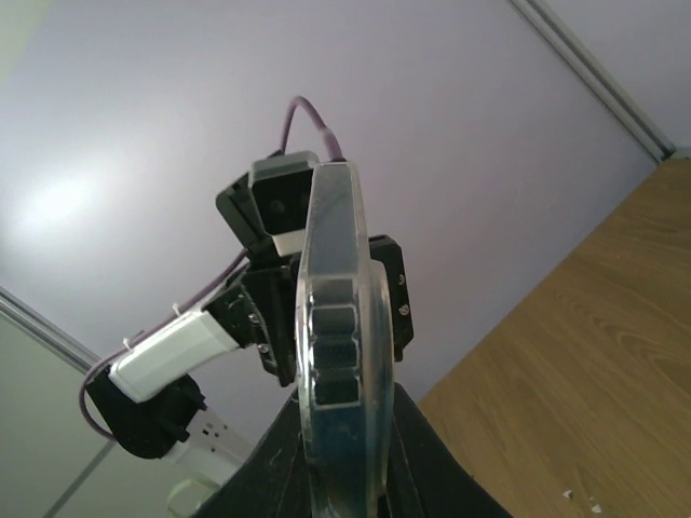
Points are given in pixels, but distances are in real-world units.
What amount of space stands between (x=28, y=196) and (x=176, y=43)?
1.274 ft

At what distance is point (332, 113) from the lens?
73.4 cm

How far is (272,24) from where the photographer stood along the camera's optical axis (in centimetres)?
69.7

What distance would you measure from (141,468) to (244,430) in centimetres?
28.3

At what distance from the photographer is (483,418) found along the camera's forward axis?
2.063ft

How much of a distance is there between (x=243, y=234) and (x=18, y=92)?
649mm

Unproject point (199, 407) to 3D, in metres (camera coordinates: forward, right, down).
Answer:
(0.527, -0.186, 0.184)

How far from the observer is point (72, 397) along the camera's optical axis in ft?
2.897

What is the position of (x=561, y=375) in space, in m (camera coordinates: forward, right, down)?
(0.564, 0.289, 0.154)

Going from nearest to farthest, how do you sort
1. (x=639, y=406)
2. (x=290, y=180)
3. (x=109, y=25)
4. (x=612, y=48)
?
1. (x=290, y=180)
2. (x=639, y=406)
3. (x=612, y=48)
4. (x=109, y=25)

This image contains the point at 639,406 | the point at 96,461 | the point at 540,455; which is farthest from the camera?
the point at 96,461

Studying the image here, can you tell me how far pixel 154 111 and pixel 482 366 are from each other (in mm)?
715

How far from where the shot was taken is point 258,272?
0.253 meters

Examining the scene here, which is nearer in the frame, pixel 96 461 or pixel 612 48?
pixel 612 48

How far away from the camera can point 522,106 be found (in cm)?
73.5

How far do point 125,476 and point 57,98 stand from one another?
805mm

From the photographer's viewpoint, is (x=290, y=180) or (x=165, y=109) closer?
(x=290, y=180)

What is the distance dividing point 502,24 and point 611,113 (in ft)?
0.820

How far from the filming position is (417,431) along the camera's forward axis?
65 mm

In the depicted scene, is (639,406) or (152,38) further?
(152,38)

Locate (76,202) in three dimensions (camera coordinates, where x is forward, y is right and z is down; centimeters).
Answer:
(76.3, -49.4, -10.6)

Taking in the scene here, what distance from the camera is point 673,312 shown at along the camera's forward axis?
493mm

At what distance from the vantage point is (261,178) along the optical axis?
243mm
